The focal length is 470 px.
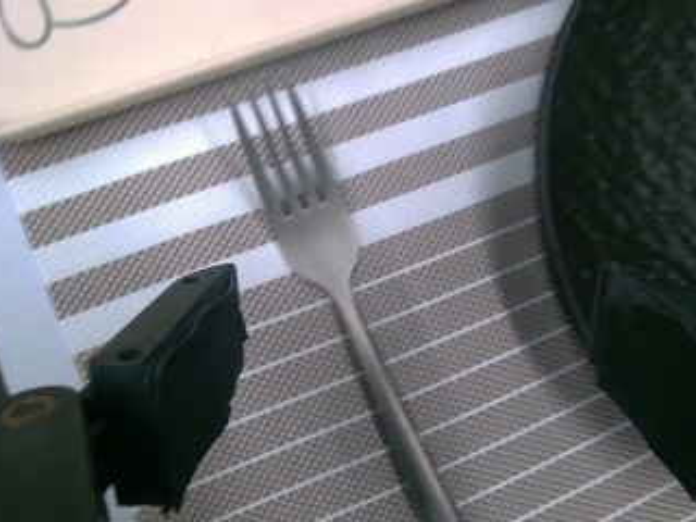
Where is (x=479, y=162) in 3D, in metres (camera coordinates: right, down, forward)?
(0.044, -0.033, 0.156)

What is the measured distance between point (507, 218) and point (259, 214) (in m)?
0.08

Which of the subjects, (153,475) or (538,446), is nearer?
(153,475)

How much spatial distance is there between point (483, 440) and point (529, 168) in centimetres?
9.2

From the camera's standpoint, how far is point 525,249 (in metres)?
0.16

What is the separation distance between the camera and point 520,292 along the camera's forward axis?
6.10 inches

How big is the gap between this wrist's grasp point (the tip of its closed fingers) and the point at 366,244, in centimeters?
4.3

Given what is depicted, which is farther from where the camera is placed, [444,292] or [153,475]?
[444,292]

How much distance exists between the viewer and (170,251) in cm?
14.9

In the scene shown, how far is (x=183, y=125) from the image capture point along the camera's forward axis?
0.15m

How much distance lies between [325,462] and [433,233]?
0.265 feet

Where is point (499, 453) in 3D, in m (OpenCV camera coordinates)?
(0.050, 0.064, 0.153)

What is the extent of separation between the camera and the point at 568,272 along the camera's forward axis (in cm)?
13.5

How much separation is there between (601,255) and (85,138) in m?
0.16

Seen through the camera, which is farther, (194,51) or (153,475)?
(194,51)

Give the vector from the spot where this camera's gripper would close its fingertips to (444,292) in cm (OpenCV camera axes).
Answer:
(1.6, 0.4, 4.2)

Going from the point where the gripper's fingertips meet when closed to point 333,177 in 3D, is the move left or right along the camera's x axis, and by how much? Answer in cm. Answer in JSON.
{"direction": "left", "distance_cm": 2.0}

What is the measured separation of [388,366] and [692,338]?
9.6cm

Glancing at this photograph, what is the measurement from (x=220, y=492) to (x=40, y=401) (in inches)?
3.90

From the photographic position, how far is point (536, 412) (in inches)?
6.08

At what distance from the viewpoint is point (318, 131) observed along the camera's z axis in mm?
153

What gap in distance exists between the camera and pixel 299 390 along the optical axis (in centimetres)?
15.0

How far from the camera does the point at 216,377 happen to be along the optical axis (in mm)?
84

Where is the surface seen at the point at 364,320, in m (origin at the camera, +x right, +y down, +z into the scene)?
(0.005, 0.019, 0.151)

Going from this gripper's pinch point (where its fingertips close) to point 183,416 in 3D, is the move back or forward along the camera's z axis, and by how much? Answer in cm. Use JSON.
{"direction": "back", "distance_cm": 4.0}
